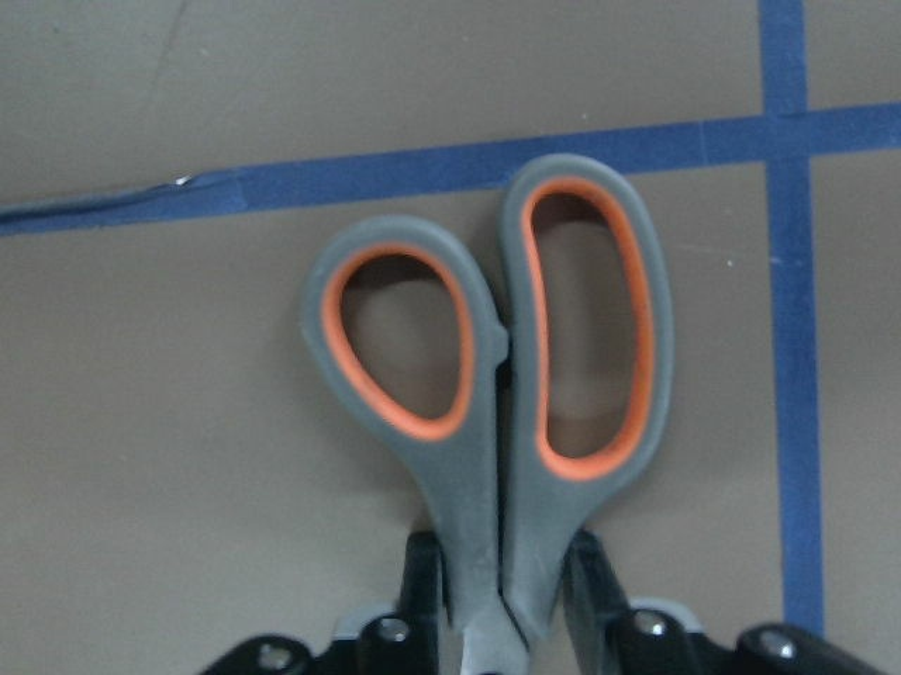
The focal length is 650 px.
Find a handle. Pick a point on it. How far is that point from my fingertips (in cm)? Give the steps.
Where the fingertips would meet: pixel (502, 574), depth ≈ 16.0 cm
Handle: pixel (555, 491), depth ≈ 14.3 cm
Forward = object depth − fingertip depth = 14.3 − 16.0 = -1.7 cm
Right of the fingertips ≈ 1.0 cm
Down from the fingertips ≈ -2.5 cm
Total distance = √(forward² + right² + down²) = √((-1.7)² + 1.0² + (-2.5)²) = 3.2 cm
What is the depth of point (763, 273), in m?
0.147
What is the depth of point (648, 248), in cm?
14.1
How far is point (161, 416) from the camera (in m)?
0.149
